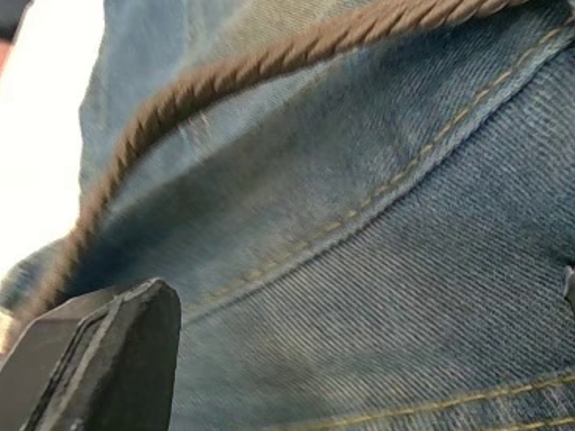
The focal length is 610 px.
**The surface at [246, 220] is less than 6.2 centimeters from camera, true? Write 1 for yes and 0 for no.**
0

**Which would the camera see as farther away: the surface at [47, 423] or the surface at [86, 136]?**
The surface at [86, 136]

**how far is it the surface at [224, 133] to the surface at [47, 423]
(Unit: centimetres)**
11.5 centimeters

